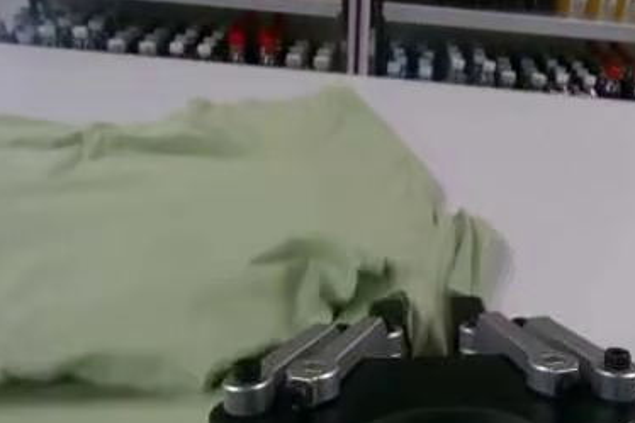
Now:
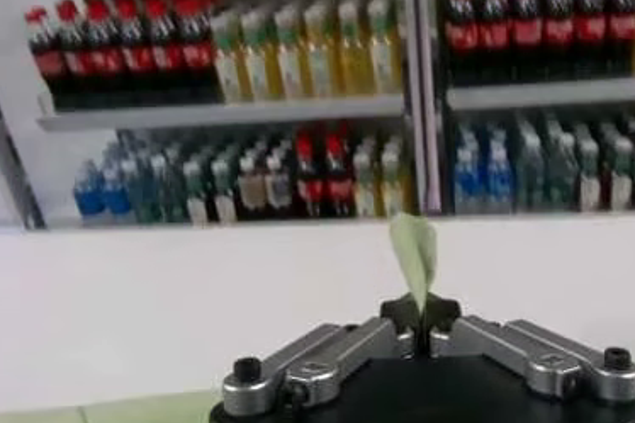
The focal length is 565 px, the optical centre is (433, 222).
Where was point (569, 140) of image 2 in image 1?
[491, 66]
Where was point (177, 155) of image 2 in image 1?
[100, 29]
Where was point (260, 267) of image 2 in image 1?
[212, 89]
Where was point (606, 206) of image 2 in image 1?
hidden
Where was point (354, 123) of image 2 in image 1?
[289, 24]
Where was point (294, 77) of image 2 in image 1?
out of view
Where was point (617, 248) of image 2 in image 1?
[512, 110]
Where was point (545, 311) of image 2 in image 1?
[450, 138]
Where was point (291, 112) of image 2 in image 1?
out of view
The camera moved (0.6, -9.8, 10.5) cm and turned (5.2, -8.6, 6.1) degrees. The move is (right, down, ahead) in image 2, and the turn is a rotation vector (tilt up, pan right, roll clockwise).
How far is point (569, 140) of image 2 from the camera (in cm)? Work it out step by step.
Same point in image 1: (491, 66)
Lens distortion: small
Without the rotation = (491, 66) rotated by (-5.2, 8.6, -6.1) degrees = (562, 107)
Disparity in y = 107 − 140 = -33 px
Pixels from centre = 107 − 222 = -115 px
Depth = (focal length × move down − pixels from centre × move ahead) ÷ disparity = (565 × (-9.8) − (-115) × 10.5) ÷ (-33) = (-5537 − (-1207.5)) ÷ (-33) = -4329.5 ÷ (-33) = 131.2 cm
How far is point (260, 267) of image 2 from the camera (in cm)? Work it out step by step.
Same point in image 1: (212, 89)
Lens distortion: small
Without the rotation = (212, 89) rotated by (-5.2, 8.6, -6.1) degrees = (298, 165)
Disparity in y = 165 − 267 = -102 px
Pixels from centre = 165 − 222 = -57 px
Depth = (focal length × move down − pixels from centre × move ahead) ÷ disparity = (565 × (-9.8) − (-57) × 10.5) ÷ (-102) = (-5537 − (-598.5)) ÷ (-102) = -4938.5 ÷ (-102) = 48.4 cm
